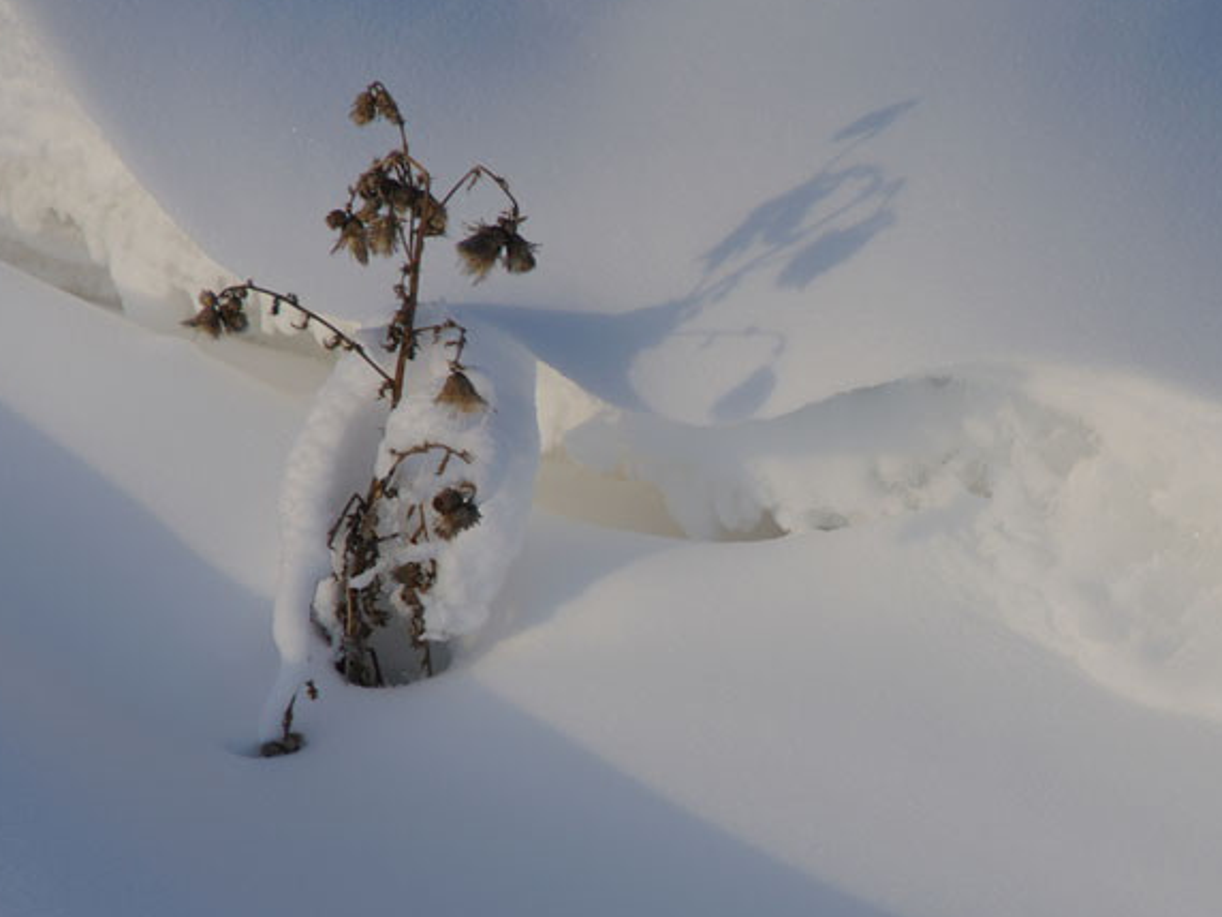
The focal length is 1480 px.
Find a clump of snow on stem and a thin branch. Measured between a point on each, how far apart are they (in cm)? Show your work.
Clump of snow on stem: pixel (460, 479), depth ≈ 69.4 cm
Thin branch: pixel (319, 321), depth ≈ 71.5 cm
Gap across the image ≈ 10.7 cm
Depth gap = 71.5 - 69.4 = 2.1 cm
Total distance = sqrt(gap across the image^2 + depth gap^2) = sqrt(10.7^2 + 2.1^2) = 10.9 cm
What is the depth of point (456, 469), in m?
0.70
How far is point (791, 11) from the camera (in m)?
0.74
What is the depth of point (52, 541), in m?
0.73
